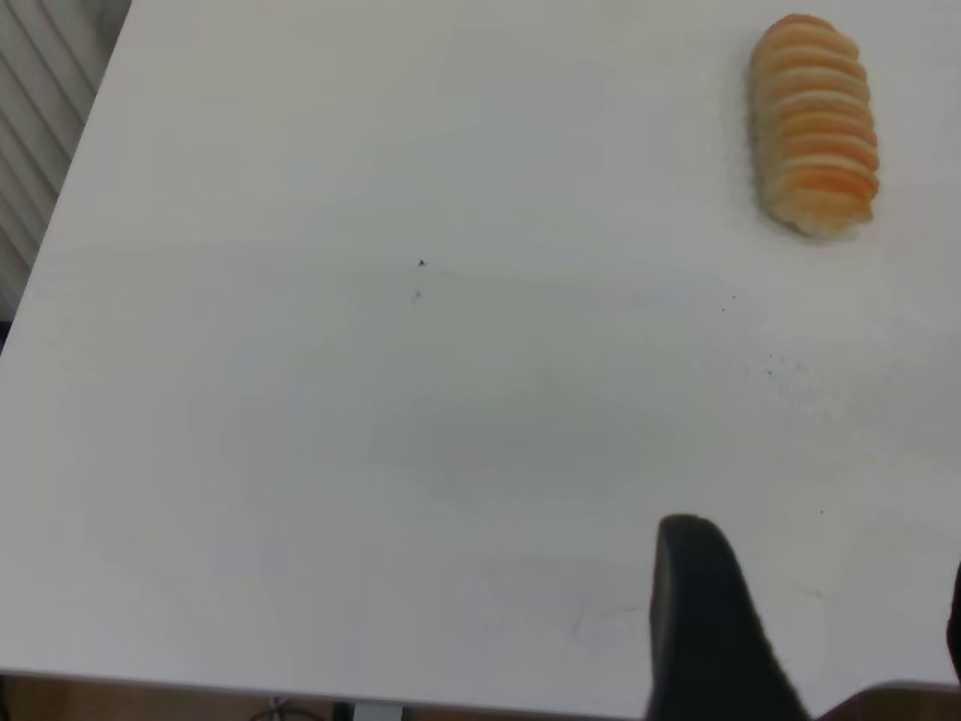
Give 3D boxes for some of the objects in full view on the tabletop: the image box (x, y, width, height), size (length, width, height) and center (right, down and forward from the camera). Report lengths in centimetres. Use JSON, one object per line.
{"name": "brown bread roll", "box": [751, 15, 127, 222], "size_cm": [13.9, 5.9, 4.0], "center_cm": [18.7, -13.2, 52.7]}

